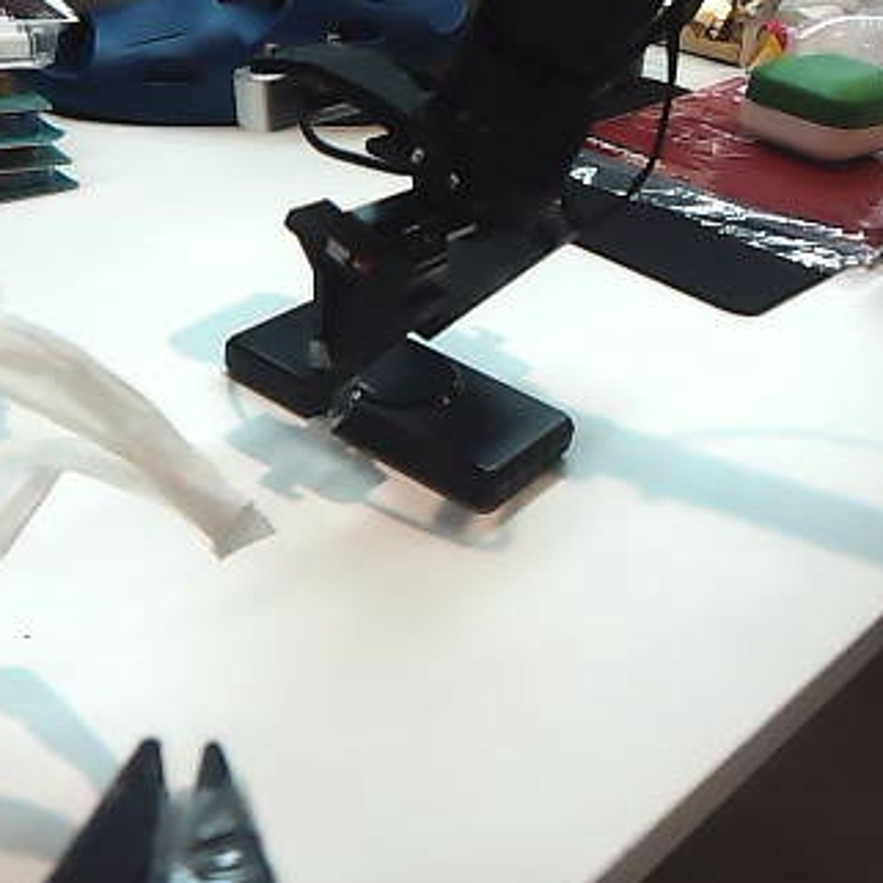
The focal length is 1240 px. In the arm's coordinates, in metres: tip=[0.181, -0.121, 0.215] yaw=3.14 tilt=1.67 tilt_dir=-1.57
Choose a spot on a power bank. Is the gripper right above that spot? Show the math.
Power bank: pixel (411, 405)
Going straight down, the gripper lands: below the image
Offset right in the image ≈ 0.059 m
Offset up in the image ≈ 0.372 m
Image right, in the arm's axes = (cos(yaw), sin(yaw)) = (cos(3.14), sin(3.14)) = (-1.000, 0.002)
Image up, in the arm's axes = (-sin(yaw), cos(yaw)) = (-0.002, -1.000)
Move = offset right · image right + offset up · image up = 0.059 · (-1.000, 0.002) + 0.372 · (-0.002, -1.000) = (-0.060, -0.372) m
Goal = tip + move = (0.181, -0.121) + (-0.060, -0.372) = (0.121, -0.493) m
Distance to move = √((-0.060)² + (-0.372)²) = 0.377 m
Lined up (within 0.02 m)? 0.377 ≥ 0.02, so no
